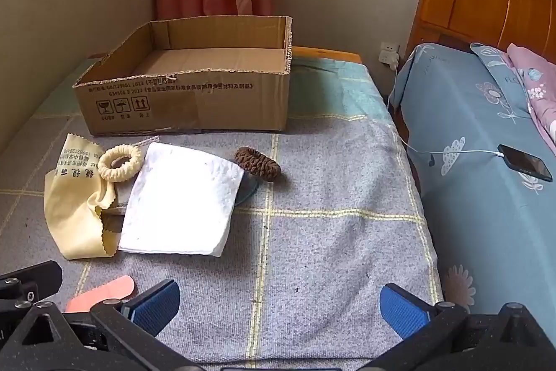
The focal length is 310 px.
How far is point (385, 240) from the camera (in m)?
0.266
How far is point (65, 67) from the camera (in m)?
0.449
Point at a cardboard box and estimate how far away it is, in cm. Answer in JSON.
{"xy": [199, 72], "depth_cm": 28.3}
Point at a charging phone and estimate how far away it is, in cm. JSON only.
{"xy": [525, 163], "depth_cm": 53.9}
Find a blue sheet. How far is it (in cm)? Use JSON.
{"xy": [511, 235], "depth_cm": 48.1}
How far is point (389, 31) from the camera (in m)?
1.135
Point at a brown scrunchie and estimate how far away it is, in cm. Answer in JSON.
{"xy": [253, 161], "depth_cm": 27.8}
